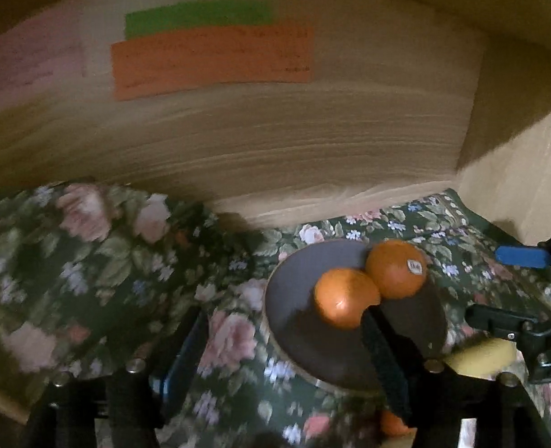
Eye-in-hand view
1. Give me the depth of point (263,421).
[a] 7 inches
[b] 5 inches
a
2. camera to point (190,88) distance pls
[a] 6 inches
[b] 10 inches
[c] 14 inches
[d] 22 inches
b
3. Straight-line distance, point (190,88) to point (301,282)?
[a] 9 inches
[b] 3 inches
[c] 16 inches
[d] 5 inches
a
4. Could you tell me how far apart point (263,421) and point (305,96) really are?
[a] 8 inches
[b] 13 inches
b
